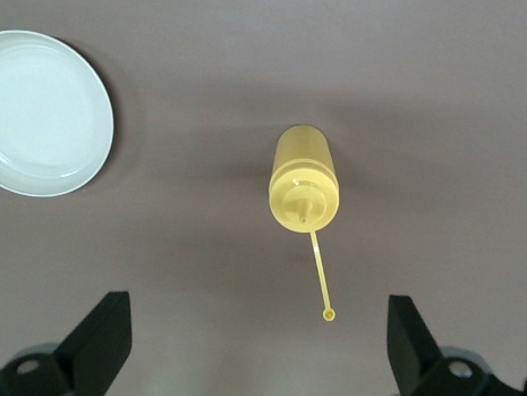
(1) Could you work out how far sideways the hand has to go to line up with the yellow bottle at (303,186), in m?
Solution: Estimate: 0.022 m right.
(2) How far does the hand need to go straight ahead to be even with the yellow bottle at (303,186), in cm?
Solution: About 21.0 cm.
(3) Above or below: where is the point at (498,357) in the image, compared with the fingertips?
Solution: In the image, the point at (498,357) is below the fingertips.
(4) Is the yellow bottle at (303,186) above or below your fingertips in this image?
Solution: The yellow bottle at (303,186) appears above the fingertips in the image.
